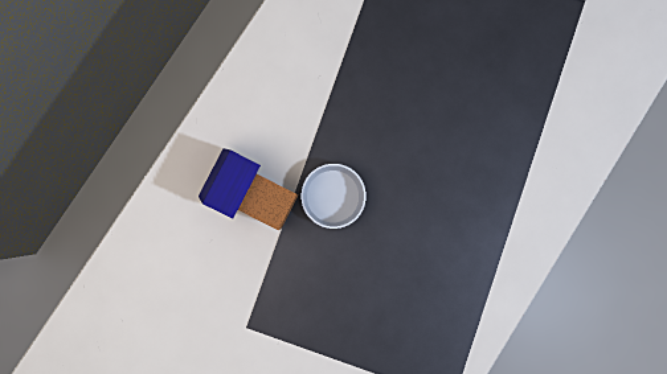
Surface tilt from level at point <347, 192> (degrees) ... 0
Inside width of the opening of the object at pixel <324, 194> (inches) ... 3.0
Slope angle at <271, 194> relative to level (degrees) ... 0
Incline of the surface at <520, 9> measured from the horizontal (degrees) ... 0
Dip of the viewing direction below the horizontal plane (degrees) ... 88
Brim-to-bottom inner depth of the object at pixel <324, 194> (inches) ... 1.3
